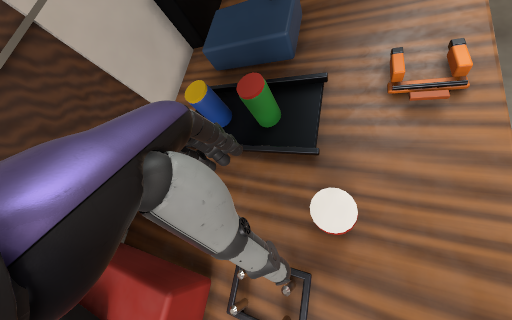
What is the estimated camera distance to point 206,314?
425mm

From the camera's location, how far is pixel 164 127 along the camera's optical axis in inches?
5.66

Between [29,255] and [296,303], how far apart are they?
0.42m

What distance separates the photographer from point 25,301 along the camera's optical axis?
63mm

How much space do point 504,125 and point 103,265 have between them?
56.8 cm

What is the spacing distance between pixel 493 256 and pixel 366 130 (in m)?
0.27

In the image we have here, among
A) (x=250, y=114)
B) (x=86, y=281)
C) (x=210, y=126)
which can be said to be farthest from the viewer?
(x=250, y=114)

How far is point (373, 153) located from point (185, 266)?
0.51 m

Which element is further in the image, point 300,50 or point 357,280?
point 300,50

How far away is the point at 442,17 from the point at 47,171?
703 mm

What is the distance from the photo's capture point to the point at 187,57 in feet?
2.52

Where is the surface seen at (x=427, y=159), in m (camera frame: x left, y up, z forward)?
(-0.320, 0.001, 0.364)

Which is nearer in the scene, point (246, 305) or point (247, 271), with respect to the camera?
point (247, 271)

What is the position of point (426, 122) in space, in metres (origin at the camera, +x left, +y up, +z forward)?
(-0.336, 0.074, 0.385)

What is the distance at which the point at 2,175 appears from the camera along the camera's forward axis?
6.9cm

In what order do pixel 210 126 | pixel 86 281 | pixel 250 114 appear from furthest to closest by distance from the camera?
pixel 250 114
pixel 210 126
pixel 86 281

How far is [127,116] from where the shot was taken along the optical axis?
12.9 cm

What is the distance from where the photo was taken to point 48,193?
7.0 centimetres

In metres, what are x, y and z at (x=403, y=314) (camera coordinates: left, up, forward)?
(-0.233, -0.244, 0.309)

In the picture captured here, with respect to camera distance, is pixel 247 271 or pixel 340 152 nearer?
pixel 247 271

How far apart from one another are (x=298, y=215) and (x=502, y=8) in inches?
72.96

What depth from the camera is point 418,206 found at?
346 mm

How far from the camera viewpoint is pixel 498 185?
1.037 ft
